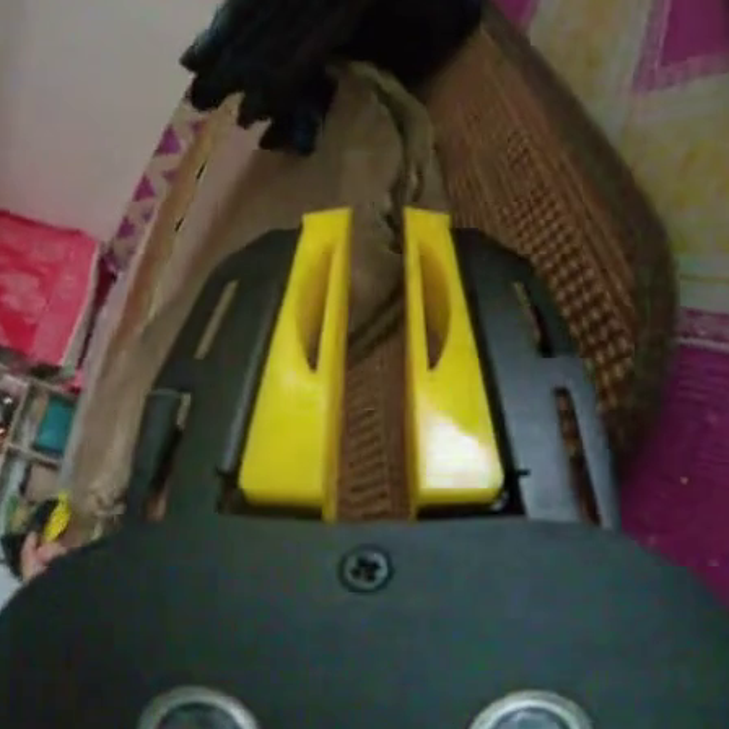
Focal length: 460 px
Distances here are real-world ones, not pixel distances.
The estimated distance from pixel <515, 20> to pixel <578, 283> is 0.226 metres.
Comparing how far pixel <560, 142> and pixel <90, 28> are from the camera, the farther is pixel <90, 28>.
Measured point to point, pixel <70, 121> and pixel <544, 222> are 2.663 metres apart.
